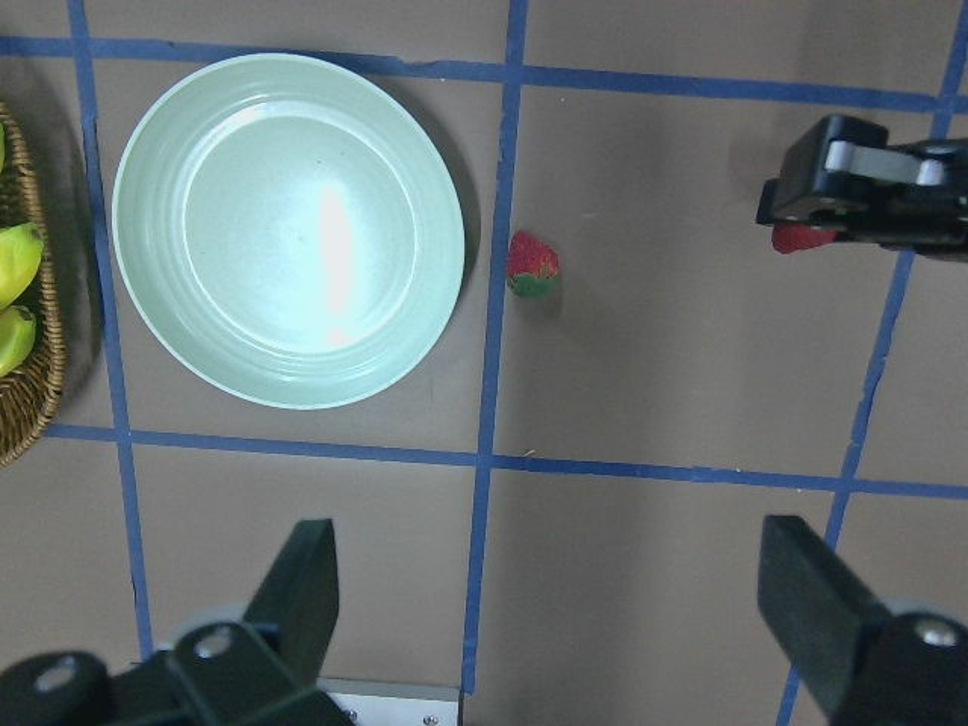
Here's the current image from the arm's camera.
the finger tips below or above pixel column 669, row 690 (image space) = above
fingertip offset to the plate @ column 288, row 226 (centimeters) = left 13.8, up 6.3, forward 26.6
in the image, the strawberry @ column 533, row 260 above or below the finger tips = above
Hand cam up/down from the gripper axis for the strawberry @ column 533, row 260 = up
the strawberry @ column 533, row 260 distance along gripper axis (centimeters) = 24.8
